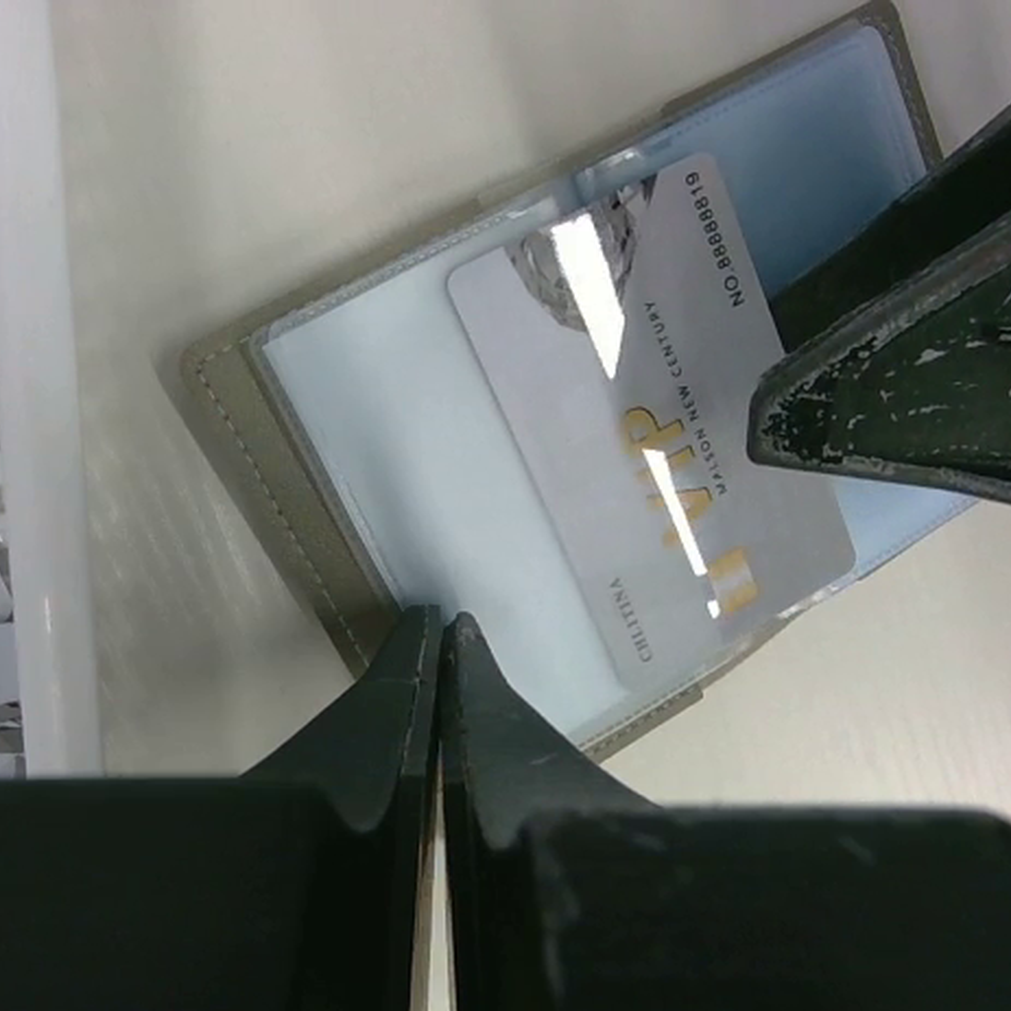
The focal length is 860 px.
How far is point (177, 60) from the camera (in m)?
0.135
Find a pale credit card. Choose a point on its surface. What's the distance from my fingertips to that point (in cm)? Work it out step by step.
Where the fingertips would meet: at (435, 635), depth ~ 14.9 cm
Pale credit card: at (621, 326), depth ~ 15.1 cm
Ahead = object depth - fingertip depth = 15.1 - 14.9 = 0.2 cm
Right of the fingertips ~ 3.3 cm
Down from the fingertips ~ -5.4 cm
Distance = sqrt(ahead**2 + right**2 + down**2) = sqrt(0.2**2 + 3.3**2 + (-5.4)**2) = 6.3 cm
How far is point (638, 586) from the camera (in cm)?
15.9
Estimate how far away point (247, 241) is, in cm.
14.1
